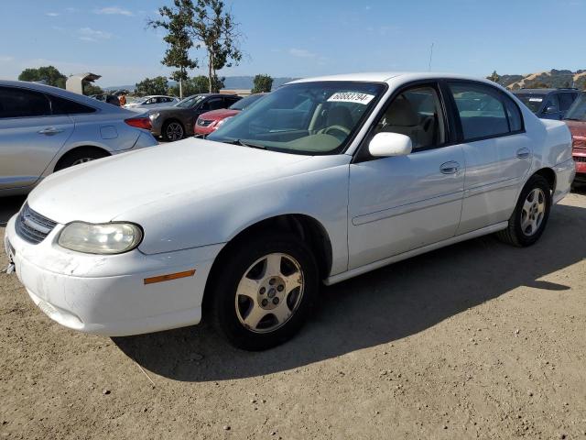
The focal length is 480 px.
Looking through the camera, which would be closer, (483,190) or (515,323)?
(515,323)

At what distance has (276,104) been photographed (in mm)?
3914

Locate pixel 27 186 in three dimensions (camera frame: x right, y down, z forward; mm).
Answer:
(-2998, -378, 5480)

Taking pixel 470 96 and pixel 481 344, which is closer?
pixel 481 344

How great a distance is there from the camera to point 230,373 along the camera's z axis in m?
2.64

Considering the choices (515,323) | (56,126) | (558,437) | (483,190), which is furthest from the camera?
(56,126)

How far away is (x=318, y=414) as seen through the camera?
2.33 meters

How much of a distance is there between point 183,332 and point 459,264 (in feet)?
8.05

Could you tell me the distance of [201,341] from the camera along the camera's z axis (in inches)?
117

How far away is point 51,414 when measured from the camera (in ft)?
7.57

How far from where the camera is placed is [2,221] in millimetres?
5297

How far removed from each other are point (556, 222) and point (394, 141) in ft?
11.8

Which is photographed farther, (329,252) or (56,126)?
(56,126)

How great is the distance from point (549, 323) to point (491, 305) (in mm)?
381

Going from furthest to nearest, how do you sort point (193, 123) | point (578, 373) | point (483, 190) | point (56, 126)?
point (193, 123), point (56, 126), point (483, 190), point (578, 373)

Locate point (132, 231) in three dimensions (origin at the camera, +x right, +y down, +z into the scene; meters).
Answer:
(-0.77, 0.06, 2.33)

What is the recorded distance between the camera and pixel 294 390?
251 cm

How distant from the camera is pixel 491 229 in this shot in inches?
165

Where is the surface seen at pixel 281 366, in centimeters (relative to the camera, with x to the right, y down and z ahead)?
(-6, 82, 272)

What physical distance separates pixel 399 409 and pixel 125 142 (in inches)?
186

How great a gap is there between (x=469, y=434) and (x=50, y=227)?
2.31m

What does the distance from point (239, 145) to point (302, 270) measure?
107 centimetres

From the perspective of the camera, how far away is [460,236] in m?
3.90
